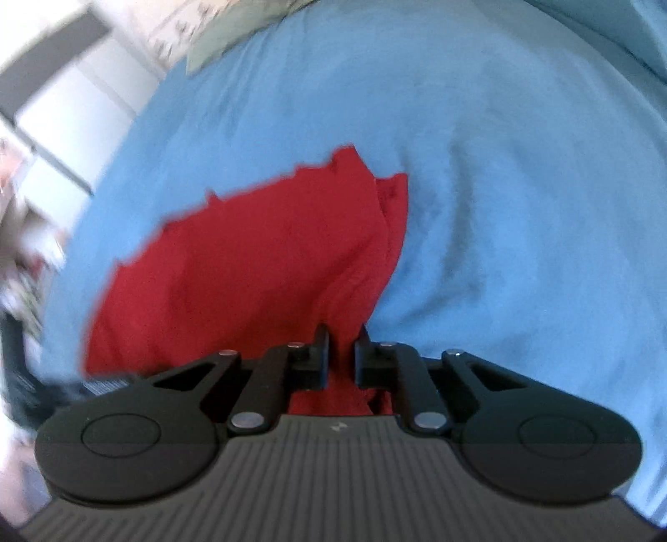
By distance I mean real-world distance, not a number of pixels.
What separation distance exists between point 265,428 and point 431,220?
167 millimetres

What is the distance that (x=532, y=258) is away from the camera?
15.0 centimetres

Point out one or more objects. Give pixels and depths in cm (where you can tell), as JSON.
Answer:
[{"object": "patterned cloth", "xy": [200, 29]}, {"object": "blue sheet", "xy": [520, 187], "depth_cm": 17.0}]

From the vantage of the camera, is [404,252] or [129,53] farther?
[129,53]

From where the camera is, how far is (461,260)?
0.171 metres

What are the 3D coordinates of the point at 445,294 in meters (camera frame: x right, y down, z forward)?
(0.059, 0.017, 0.166)

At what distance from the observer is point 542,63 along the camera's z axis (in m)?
0.199

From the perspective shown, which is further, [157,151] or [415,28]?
[157,151]

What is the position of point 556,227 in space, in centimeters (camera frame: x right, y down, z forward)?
(12.6, -2.2, 14.8)

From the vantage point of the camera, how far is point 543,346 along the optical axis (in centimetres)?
12.8

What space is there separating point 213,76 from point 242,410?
0.915 m

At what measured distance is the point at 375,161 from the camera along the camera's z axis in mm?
242

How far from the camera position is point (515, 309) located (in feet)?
0.472

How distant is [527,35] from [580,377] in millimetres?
338

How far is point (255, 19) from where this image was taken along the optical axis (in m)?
0.679

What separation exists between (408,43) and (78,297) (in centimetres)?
70.8

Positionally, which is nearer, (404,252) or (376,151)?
(404,252)

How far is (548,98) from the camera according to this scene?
183mm
